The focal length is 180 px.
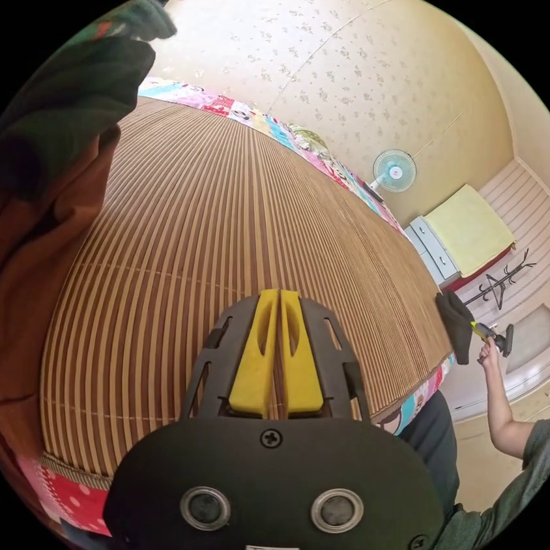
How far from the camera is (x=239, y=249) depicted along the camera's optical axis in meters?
0.28

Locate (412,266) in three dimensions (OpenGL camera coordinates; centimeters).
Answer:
(94.2, 8.1, -105.5)

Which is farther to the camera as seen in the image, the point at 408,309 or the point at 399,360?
the point at 408,309

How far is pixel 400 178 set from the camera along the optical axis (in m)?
1.65

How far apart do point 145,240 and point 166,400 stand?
187 mm

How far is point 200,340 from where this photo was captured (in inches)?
6.78

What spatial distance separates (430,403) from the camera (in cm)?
42.5

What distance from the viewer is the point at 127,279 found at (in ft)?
0.54

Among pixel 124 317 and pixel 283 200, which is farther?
pixel 283 200

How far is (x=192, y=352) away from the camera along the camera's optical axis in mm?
160

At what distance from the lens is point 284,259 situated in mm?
318

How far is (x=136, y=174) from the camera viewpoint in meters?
0.25

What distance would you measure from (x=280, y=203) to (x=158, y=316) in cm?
36.3

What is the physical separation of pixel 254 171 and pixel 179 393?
52.2 centimetres

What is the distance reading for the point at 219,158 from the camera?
418 mm

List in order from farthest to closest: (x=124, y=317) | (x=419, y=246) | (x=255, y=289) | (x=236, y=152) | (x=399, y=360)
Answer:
(x=419, y=246), (x=236, y=152), (x=399, y=360), (x=255, y=289), (x=124, y=317)

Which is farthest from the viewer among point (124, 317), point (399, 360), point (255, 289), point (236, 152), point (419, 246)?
point (419, 246)

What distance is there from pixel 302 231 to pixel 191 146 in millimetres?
372

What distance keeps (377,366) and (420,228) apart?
133.82 inches

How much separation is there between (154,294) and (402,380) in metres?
0.52

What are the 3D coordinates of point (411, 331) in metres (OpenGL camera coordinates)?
(0.461, -0.178, -0.497)

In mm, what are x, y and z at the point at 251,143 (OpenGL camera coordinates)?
(-98, 537, -645)

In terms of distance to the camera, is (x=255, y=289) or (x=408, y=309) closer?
(x=255, y=289)
